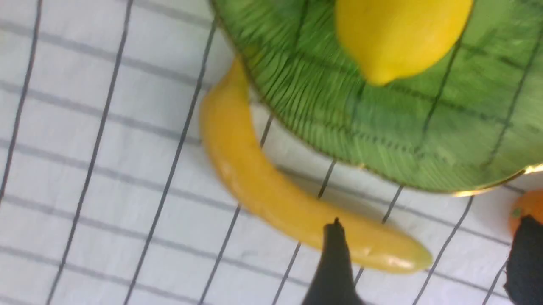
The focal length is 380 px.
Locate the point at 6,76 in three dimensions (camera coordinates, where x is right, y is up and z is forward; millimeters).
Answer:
(-164, 50, 231)

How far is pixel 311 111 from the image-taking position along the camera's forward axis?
9.17 inches

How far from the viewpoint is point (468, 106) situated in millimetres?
243

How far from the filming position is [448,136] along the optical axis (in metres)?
0.241

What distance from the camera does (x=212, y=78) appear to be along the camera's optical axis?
235mm

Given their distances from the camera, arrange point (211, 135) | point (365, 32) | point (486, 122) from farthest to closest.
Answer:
point (486, 122) > point (211, 135) > point (365, 32)

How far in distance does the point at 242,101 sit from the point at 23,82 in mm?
135

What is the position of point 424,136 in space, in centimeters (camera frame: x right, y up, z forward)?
(9.1, 1.5, 24.1)

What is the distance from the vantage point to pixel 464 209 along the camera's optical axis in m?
0.258

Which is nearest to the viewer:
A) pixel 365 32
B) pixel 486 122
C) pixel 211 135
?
pixel 365 32

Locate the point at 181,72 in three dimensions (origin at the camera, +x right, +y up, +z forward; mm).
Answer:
(-60, 53, 234)

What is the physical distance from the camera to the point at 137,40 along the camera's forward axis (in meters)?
0.229

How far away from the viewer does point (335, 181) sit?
25.2cm

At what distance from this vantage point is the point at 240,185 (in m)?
0.216

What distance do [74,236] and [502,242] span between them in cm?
28.7

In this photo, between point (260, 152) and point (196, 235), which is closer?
point (260, 152)

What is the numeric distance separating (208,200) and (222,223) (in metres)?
0.019

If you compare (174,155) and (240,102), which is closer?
(240,102)

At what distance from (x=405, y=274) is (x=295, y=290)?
74 mm

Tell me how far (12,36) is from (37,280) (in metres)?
0.158

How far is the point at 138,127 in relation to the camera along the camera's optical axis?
0.787ft

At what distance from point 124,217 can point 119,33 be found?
11.5 cm

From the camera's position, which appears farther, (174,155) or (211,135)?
(174,155)
